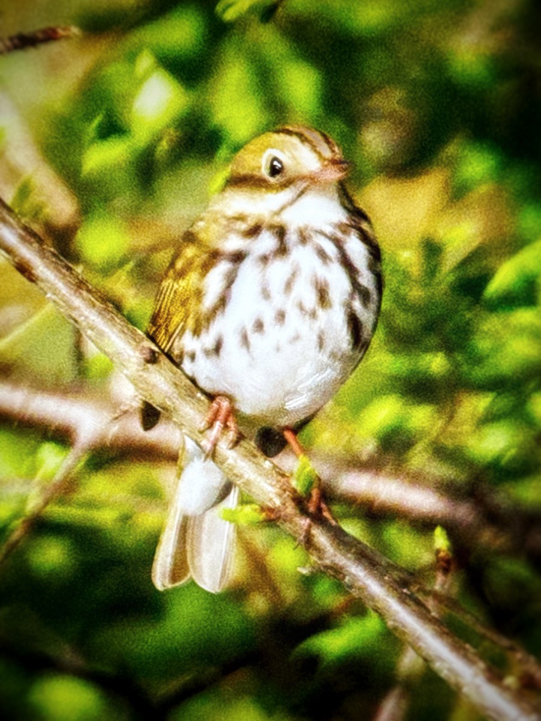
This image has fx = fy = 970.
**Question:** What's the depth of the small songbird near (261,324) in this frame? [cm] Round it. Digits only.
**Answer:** 26

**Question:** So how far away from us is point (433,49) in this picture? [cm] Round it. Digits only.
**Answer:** 27

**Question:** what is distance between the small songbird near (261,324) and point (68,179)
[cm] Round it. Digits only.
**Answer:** 6

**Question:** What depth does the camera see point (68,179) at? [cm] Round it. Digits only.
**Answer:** 25

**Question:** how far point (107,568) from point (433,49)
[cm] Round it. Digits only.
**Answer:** 17

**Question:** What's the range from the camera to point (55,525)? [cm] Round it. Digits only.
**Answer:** 26

